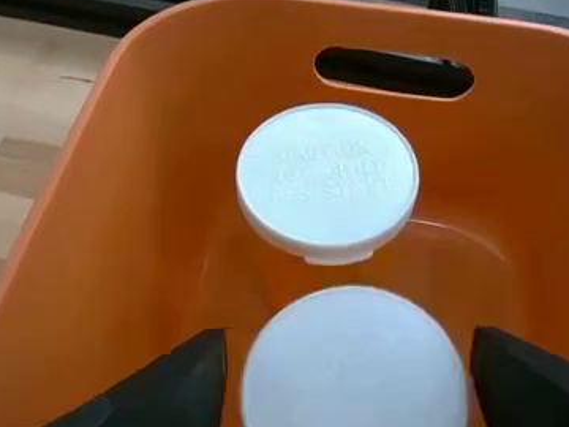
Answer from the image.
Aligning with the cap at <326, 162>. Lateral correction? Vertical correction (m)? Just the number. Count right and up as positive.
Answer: (-0.006, 0.031)
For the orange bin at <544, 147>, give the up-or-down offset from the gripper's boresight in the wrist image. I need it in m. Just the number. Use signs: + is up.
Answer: 0.032
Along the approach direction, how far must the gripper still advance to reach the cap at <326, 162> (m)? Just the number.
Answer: 0.050
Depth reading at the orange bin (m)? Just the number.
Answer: 0.165
